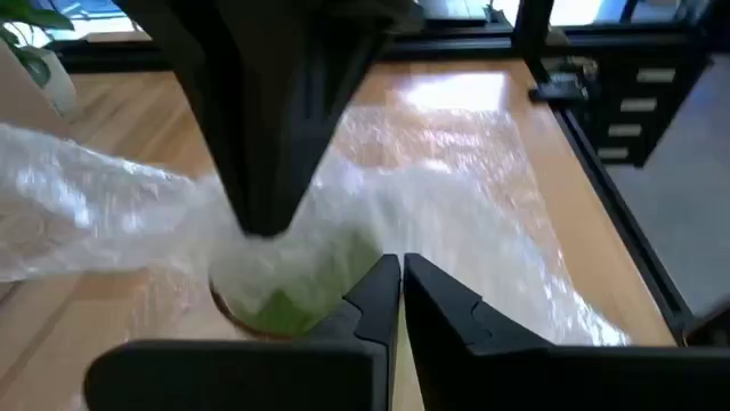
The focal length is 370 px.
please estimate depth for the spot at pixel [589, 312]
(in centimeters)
22.3 centimeters

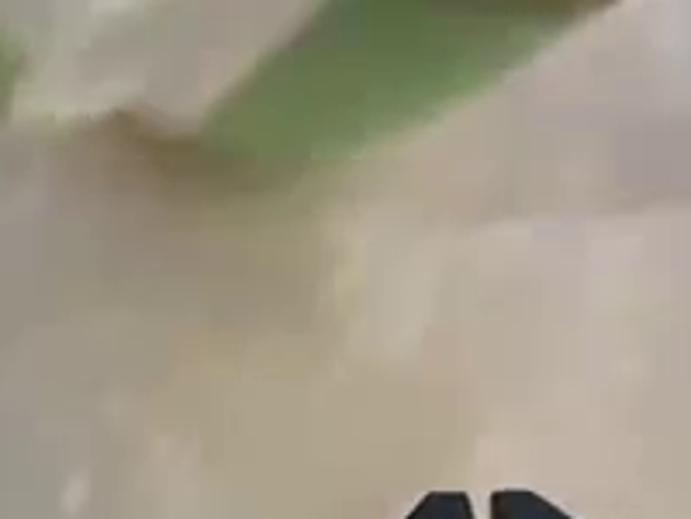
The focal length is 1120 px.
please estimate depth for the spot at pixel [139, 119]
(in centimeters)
23.2 centimeters

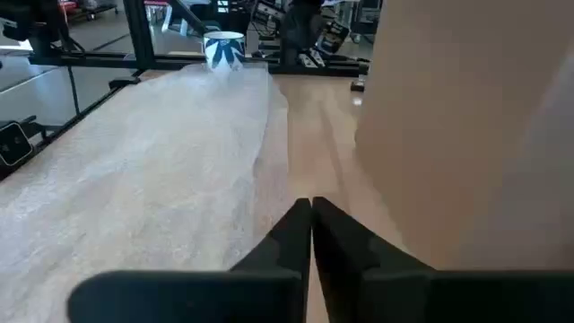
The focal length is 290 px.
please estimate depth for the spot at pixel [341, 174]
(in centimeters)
38.9 centimeters

